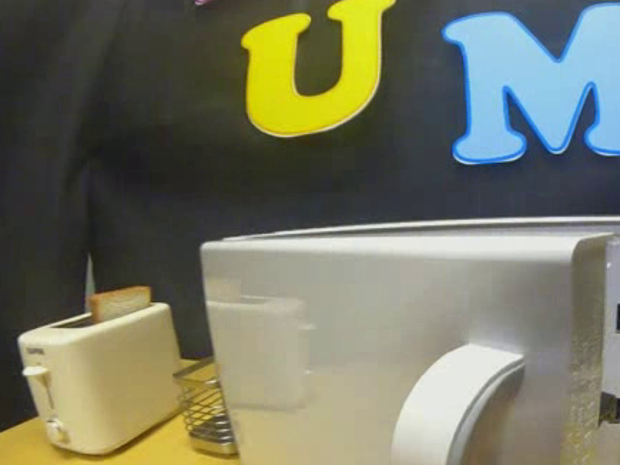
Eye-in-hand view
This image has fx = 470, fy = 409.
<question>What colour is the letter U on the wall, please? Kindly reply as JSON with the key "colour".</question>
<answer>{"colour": "yellow"}</answer>
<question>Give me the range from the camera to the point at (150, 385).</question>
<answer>approx. 54.2 cm</answer>
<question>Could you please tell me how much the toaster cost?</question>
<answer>Sorry, the photo can't tell me.</answer>
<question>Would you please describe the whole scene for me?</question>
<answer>A cream-white toaster with a slice of bread sticking out stands on a yellowish tabletop, next to a small metal wire basket. A large, shiny silver-grey object with a curved pale handle fills much of the foreground and reflects the toaster. Behind them is a dark backdrop with a yellow letter U and a light blue letter M.</answer>
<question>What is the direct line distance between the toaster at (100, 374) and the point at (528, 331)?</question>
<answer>approx. 49.3 cm</answer>
